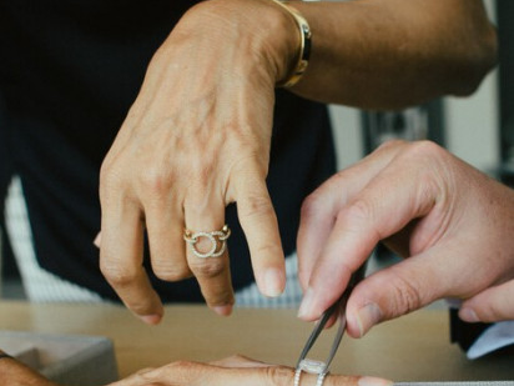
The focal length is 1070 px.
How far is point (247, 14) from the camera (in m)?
0.524
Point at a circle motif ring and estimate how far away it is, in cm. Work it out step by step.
Pixel: (211, 237)
Edge pixels: (187, 242), (227, 239)
Size in pixels = sqrt((227 - 187)^2 + (242 - 239)^2) = 40 px
Physical size ≈ 1.8 cm
Distance = focal length * physical size / size in pixels = 1070 * 1.8 / 40 = 48.1 cm
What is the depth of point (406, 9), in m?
0.653
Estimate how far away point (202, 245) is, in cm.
49.3
